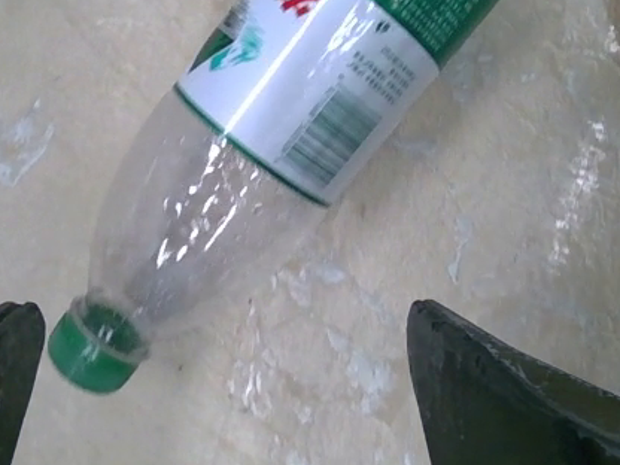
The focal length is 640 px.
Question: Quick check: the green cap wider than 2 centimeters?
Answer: yes

